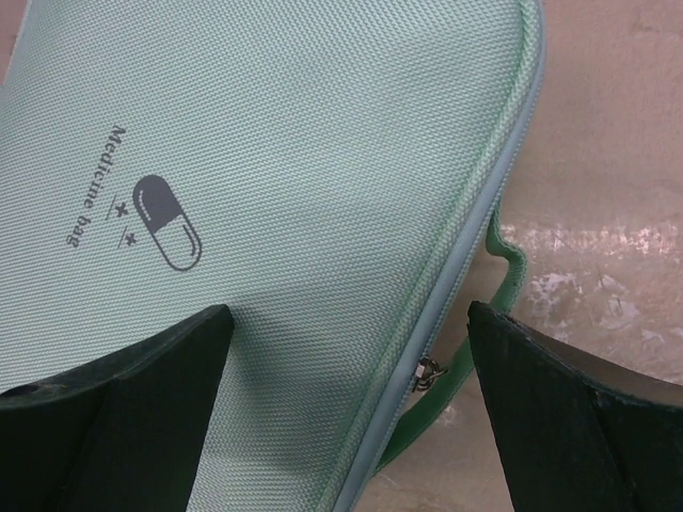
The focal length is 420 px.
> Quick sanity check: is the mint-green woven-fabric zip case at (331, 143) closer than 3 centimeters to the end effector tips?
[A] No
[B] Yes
A
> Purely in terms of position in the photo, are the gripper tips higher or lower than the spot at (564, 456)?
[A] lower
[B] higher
B
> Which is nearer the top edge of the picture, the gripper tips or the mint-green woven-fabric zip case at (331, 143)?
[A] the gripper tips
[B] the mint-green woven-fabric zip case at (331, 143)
B
